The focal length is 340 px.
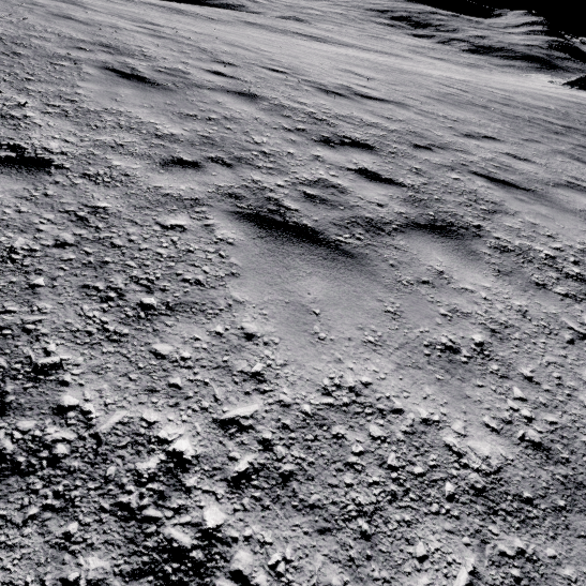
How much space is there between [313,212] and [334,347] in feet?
5.21

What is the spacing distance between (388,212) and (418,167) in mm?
1740

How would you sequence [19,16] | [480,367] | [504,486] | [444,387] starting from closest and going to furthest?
[504,486], [444,387], [480,367], [19,16]

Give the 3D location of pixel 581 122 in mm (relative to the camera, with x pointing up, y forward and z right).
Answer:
(5903, 12142, 9917)

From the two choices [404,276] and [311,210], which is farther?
[311,210]

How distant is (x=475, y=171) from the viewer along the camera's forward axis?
5.33 metres

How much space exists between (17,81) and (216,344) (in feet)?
14.5

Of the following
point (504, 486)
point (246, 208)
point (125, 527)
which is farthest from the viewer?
point (246, 208)

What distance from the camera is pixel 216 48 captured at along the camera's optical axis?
26.5ft

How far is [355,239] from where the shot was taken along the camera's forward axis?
3.08 meters

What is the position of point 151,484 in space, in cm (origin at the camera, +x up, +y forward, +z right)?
(-76, 136, -57)

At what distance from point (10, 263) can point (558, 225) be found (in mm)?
5668

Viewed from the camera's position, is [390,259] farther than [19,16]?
No

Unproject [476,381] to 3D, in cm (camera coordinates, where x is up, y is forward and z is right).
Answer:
(-55, 220, 113)

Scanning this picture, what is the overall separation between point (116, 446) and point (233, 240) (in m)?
1.63

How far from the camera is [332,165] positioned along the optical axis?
13.9 ft

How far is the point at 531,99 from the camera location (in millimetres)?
15238

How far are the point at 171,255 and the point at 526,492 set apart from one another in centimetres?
240

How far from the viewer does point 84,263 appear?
2.10 metres

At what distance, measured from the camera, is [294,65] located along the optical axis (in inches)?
342

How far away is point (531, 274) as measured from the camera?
3381 millimetres

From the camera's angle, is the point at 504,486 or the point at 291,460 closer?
the point at 291,460

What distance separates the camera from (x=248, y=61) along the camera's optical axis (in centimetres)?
771
